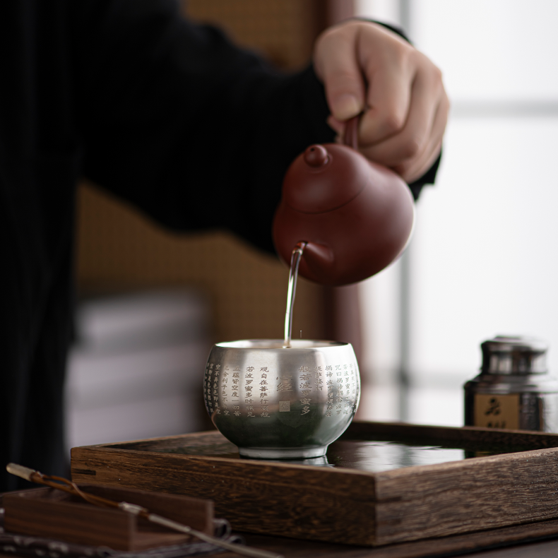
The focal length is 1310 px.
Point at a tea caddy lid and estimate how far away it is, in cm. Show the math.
Position in the image: (513, 355)
Endpoints: (482, 355), (545, 355)
Apparent size = 545 − 482 = 63 px
Physical size ≈ 3.9 cm
Depth = focal length × physical size ÷ apparent size = 1310 × 3.9 ÷ 63 = 81.1 cm
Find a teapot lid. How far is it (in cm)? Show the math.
Position in the image: (325, 178)
Endpoints: (283, 196), (366, 161)
Apparent size = √((366 − 283)² + (196 − 161)²) = 90 px
Physical size ≈ 5.4 cm
Depth = focal length × physical size ÷ apparent size = 1310 × 5.4 ÷ 90 = 78.6 cm
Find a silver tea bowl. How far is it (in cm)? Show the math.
Position in the image: (282, 395)
Endpoints: (204, 395), (359, 395)
Apparent size = 359 − 204 = 155 px
Physical size ≈ 8.3 cm
Depth = focal length × physical size ÷ apparent size = 1310 × 8.3 ÷ 155 = 70.1 cm
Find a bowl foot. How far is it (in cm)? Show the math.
Position in the image: (282, 453)
Endpoints: (239, 453), (326, 450)
Apparent size = √((326 − 239)² + (453 − 450)²) = 87 px
Physical size ≈ 4.7 cm
Depth = focal length × physical size ÷ apparent size = 1310 × 4.7 ÷ 87 = 70.8 cm
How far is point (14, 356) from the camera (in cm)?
101.7
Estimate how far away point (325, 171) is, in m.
0.78
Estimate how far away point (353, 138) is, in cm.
82.9
